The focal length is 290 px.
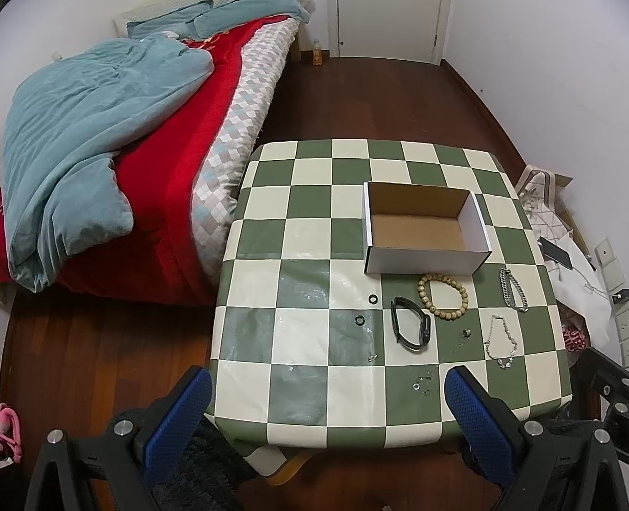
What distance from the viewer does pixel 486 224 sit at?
1.484ft

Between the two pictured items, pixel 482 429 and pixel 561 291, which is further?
pixel 561 291

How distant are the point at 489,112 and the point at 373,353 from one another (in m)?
1.73

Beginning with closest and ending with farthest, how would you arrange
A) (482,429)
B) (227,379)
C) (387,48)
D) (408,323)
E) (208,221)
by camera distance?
(482,429), (227,379), (408,323), (208,221), (387,48)

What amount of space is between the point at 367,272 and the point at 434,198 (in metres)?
0.17

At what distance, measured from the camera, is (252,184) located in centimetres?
53.0

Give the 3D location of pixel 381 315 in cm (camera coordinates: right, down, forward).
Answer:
(9.2, 8.3, 37.9)

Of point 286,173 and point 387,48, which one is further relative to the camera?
point 387,48

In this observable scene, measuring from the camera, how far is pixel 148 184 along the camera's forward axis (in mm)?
488

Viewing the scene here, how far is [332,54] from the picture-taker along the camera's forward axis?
193.4 cm

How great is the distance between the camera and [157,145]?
22.05 inches

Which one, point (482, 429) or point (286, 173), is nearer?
point (482, 429)

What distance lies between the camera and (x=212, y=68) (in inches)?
30.86

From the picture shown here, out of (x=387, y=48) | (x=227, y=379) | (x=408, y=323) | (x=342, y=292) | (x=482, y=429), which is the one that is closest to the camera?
(x=482, y=429)

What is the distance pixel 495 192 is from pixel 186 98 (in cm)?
82.1

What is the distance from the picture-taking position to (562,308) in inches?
23.07

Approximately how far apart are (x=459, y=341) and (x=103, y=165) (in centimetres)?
71.5

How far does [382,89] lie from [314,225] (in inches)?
62.92

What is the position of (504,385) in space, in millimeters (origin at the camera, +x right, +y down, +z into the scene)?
(272, 180, 306)

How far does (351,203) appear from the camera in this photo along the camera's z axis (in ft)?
1.60

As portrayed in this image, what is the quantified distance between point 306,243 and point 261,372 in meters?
0.21

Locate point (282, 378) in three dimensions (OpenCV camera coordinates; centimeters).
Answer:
(-4.3, 15.9, 34.3)

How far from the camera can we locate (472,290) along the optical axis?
0.39 metres
